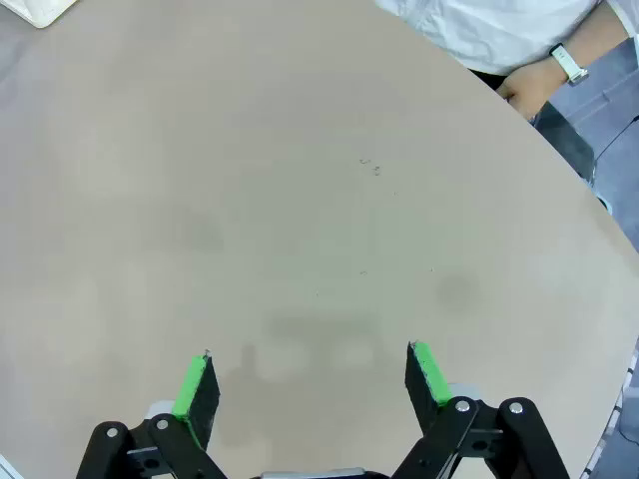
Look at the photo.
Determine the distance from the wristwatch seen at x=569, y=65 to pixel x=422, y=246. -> approximately 33.1 cm
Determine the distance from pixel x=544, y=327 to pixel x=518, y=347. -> approximately 4.0 cm
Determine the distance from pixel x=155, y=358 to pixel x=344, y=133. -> approximately 23.4 cm
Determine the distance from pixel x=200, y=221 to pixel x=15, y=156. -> approximately 19.9 cm
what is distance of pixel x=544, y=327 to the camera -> approximately 29.8 cm
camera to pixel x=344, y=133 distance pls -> approximately 29.4 cm
